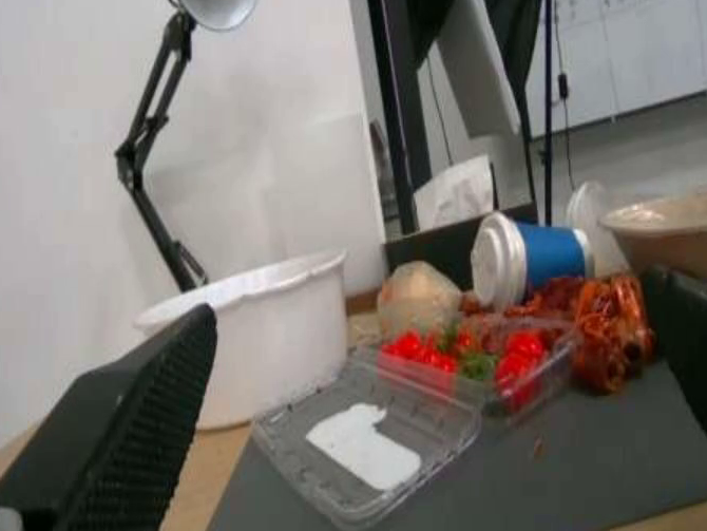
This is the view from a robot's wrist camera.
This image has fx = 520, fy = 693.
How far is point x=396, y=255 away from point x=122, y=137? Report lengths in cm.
It comes to 47.1 centimetres.

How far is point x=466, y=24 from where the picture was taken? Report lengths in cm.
I'd estimate 135.5 centimetres.

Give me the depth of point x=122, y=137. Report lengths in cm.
About 84.9 centimetres.

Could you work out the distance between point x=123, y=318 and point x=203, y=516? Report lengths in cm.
~60.1 centimetres

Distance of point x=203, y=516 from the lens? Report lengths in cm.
The depth is 34.6 centimetres.

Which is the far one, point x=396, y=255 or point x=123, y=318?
I think point x=123, y=318.

